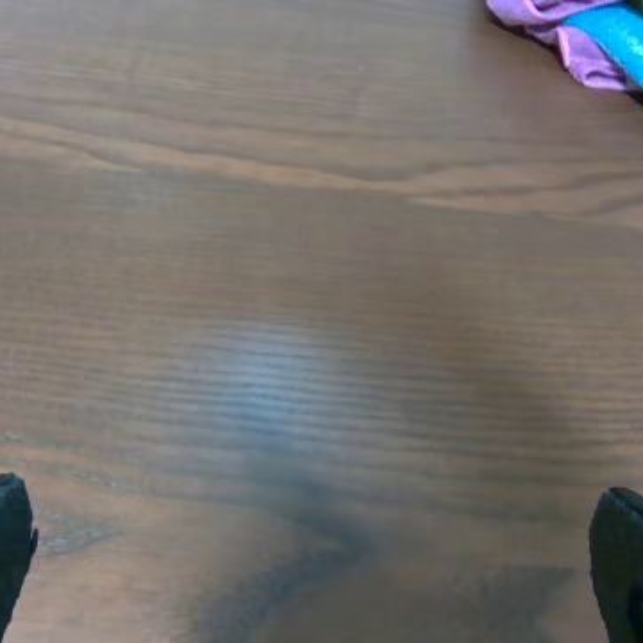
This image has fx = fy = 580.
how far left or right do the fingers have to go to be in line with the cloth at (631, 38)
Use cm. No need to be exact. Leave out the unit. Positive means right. 21
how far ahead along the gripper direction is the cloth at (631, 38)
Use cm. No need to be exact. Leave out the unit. 34
